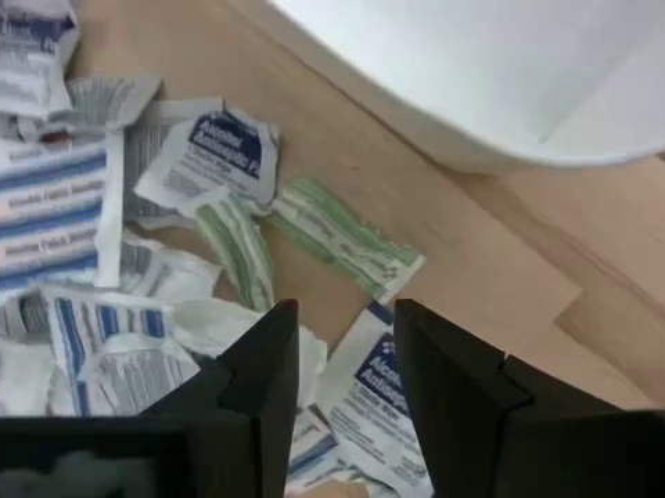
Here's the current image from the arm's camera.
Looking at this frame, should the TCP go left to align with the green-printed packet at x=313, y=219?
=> yes
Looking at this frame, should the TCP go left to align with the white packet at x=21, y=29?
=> yes
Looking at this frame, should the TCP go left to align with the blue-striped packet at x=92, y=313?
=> yes
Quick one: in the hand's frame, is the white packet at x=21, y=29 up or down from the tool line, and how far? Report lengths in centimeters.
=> 7.4 centimeters up
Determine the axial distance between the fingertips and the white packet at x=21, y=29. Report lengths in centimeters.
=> approx. 9.8 centimeters
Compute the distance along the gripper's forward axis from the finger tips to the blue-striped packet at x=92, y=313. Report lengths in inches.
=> approx. 1.5 inches
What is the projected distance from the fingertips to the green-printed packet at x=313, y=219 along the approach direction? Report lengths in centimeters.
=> approx. 5.2 centimeters
